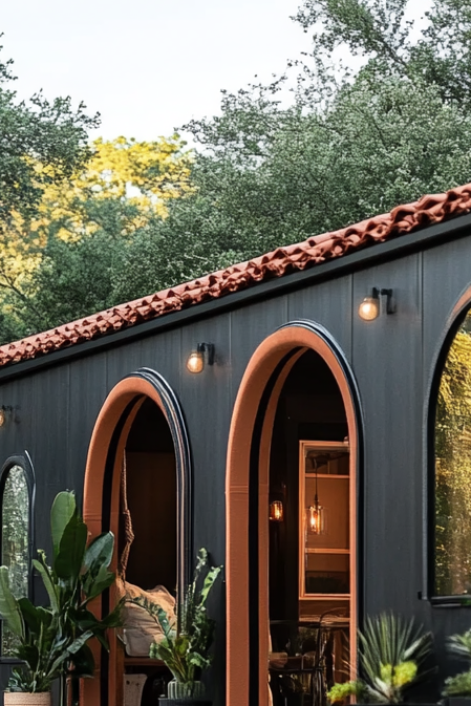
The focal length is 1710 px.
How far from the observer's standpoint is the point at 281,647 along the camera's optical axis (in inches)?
523

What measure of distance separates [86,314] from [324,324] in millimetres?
14465

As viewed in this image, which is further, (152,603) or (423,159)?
(423,159)

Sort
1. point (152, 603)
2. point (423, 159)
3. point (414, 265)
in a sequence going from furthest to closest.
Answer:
point (423, 159), point (152, 603), point (414, 265)

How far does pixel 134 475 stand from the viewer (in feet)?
49.2

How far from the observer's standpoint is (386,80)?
82.6ft

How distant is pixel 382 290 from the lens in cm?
941

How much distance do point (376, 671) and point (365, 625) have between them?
64cm

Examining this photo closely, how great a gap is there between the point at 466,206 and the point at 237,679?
3473 millimetres

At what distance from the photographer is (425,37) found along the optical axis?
2827 centimetres

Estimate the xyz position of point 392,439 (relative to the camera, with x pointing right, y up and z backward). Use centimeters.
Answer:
(85, -47, -925)

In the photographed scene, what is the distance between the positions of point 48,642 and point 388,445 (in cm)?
348

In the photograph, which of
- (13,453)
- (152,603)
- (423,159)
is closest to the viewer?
(152,603)

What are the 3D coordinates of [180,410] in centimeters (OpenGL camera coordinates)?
(-36, -38, -1139)

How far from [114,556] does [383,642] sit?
12.9ft

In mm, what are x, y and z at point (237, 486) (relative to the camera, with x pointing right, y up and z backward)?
(13, -830, -10617)

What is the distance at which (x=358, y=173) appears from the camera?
23150 mm

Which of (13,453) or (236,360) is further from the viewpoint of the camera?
(13,453)

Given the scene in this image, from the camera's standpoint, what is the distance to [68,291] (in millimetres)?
24181

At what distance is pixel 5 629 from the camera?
42.7ft

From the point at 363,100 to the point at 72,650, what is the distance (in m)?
14.1

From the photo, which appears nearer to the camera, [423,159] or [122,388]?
[122,388]

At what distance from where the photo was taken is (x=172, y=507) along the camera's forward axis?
14996mm
